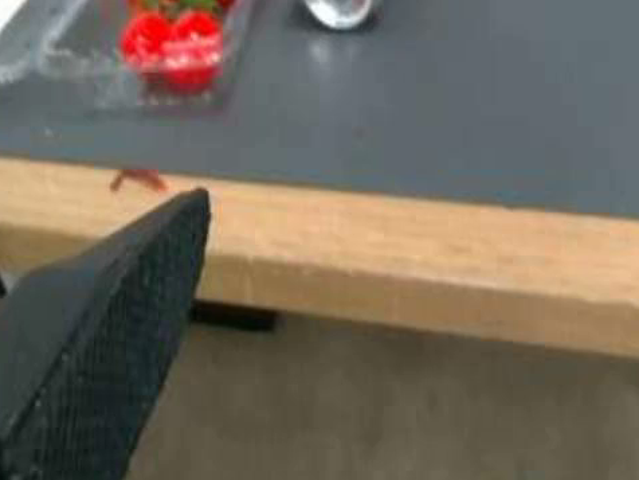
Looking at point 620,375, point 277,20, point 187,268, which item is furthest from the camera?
point 620,375

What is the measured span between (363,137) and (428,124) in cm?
3.1

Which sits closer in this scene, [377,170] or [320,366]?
[377,170]

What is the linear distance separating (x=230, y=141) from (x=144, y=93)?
54 mm

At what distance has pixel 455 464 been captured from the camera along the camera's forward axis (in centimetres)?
102.5

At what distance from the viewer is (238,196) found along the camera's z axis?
27.9 centimetres

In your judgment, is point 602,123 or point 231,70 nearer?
point 602,123

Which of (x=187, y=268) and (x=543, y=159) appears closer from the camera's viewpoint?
(x=187, y=268)

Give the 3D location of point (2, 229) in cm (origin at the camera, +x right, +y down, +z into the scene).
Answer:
(-12.9, -0.4, 28.9)

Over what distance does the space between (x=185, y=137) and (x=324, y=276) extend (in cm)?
10.4

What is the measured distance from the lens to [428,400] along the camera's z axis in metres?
1.10

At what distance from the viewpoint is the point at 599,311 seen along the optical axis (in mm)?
214

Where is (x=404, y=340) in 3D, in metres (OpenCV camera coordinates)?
(0.157, 0.138, 1.195)

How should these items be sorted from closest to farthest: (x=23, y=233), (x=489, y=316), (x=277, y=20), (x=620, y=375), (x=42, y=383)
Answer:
(x=42, y=383) → (x=489, y=316) → (x=23, y=233) → (x=277, y=20) → (x=620, y=375)

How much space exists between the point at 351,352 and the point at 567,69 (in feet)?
2.99

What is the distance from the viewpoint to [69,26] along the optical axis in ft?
1.14

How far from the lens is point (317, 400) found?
1.14 metres

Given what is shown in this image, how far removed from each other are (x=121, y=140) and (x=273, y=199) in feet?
0.29

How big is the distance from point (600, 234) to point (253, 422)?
3.106ft

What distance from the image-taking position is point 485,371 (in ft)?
3.69

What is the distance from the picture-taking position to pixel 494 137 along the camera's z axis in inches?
11.08

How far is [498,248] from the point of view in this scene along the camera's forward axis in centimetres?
23.6

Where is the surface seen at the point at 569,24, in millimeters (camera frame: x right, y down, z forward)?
(137, -89, 340)
